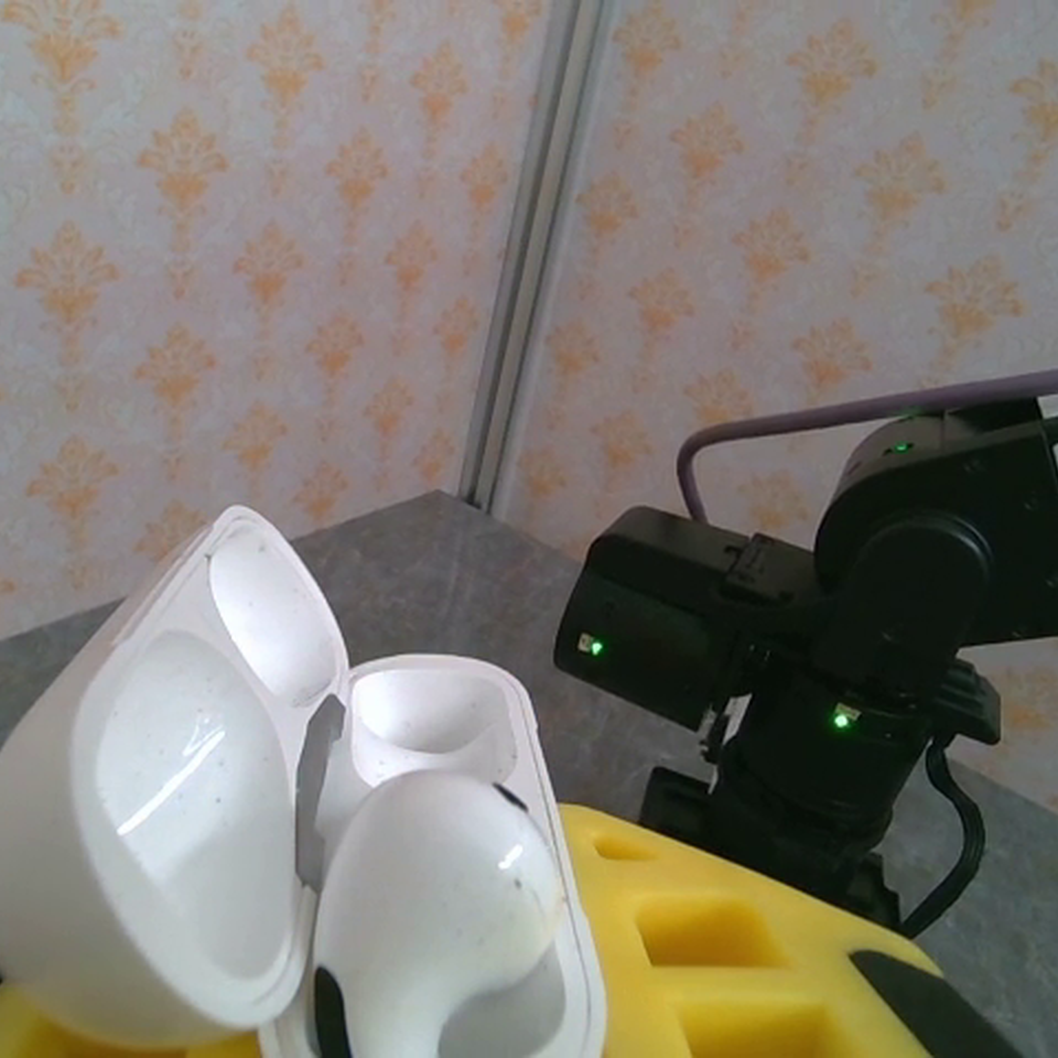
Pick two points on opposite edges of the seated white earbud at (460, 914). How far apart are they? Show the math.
Physical size ~ 1.6 cm
Endpoints: (318, 914), (563, 914)
Size in the image = 563 - 318 = 245 px
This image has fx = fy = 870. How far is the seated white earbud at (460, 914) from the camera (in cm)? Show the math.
Distance from the camera = focal length * physical size / size in the image = 870 * 1.6 / 245 = 5.7 cm
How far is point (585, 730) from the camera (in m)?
0.553
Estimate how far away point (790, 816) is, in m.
0.300
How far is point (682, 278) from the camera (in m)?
0.694
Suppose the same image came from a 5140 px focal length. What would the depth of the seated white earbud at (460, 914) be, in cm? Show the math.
Distance from the camera = focal length * physical size / size in the image = 5140 * 1.6 / 245 = 33.6 cm
